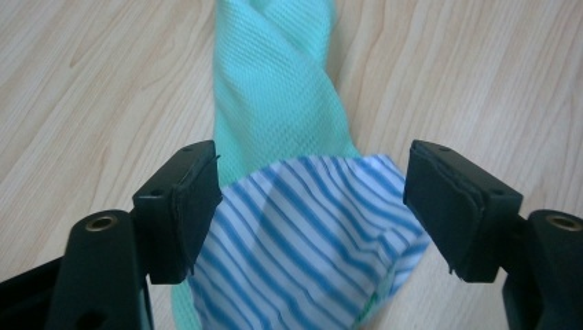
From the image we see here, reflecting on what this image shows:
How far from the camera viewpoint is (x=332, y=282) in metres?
0.120

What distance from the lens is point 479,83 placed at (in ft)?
0.548

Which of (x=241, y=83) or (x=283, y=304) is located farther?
(x=241, y=83)

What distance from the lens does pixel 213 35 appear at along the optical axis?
0.645 feet

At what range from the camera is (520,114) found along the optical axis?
0.524 feet

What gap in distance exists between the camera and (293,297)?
0.396ft

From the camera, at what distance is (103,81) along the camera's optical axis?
20.0cm

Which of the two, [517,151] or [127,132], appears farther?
[127,132]

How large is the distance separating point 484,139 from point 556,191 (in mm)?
41

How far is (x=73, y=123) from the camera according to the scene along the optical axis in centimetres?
19.5

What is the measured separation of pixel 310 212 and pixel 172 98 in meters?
0.121

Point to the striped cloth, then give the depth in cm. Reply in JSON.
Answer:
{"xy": [310, 248], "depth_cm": 12.4}

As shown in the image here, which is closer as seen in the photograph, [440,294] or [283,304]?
[283,304]

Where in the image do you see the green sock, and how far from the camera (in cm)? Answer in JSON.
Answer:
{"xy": [275, 90], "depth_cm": 15.2}

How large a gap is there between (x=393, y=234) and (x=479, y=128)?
3.19 inches

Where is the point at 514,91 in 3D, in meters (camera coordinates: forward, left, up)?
(0.163, -0.123, 0.041)

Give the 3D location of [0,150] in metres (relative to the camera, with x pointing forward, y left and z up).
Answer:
(0.198, 0.194, 0.010)

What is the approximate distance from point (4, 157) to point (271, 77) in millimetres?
188

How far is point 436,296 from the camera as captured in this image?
0.469 ft
